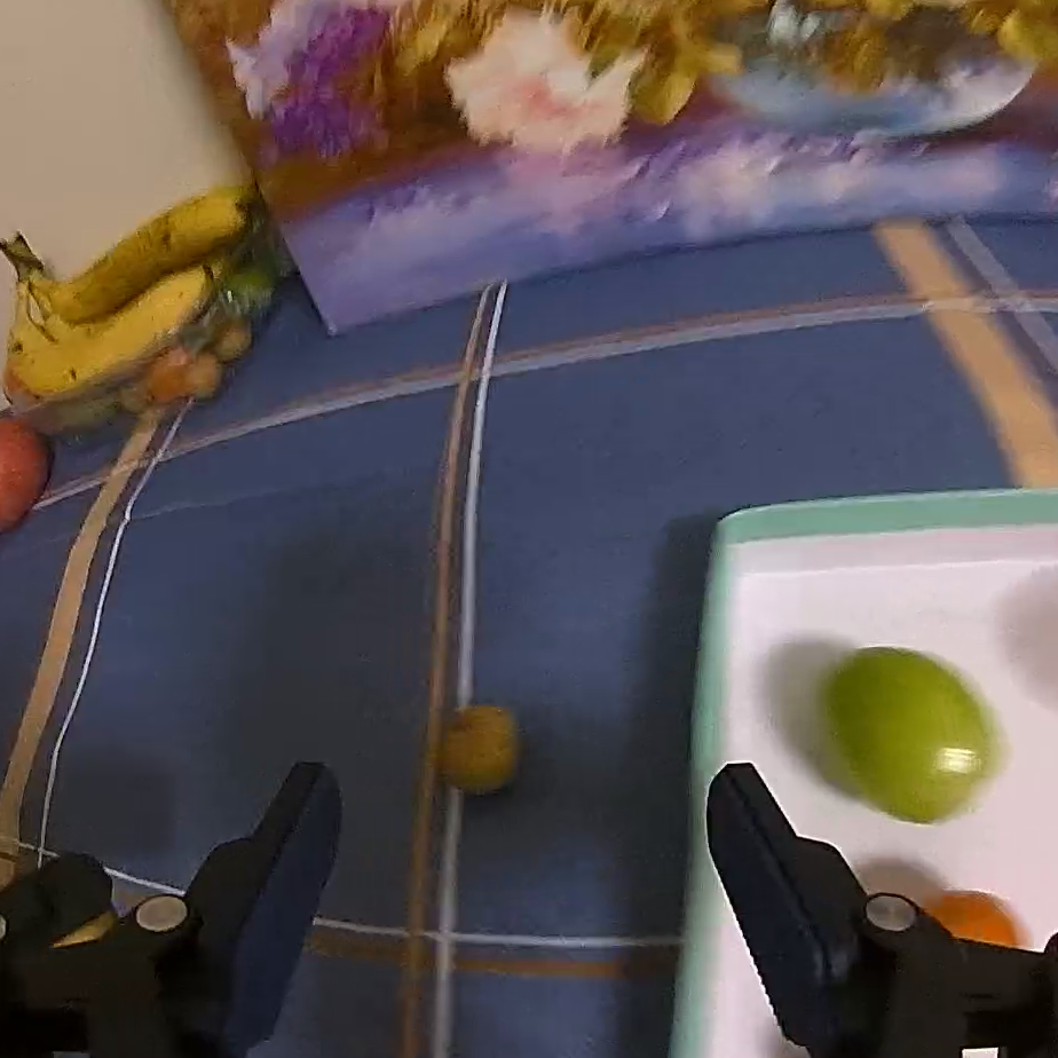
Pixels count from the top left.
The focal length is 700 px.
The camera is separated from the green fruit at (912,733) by five inches.
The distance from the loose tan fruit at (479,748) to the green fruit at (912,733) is four inches.
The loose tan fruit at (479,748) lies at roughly seven inches from the camera.
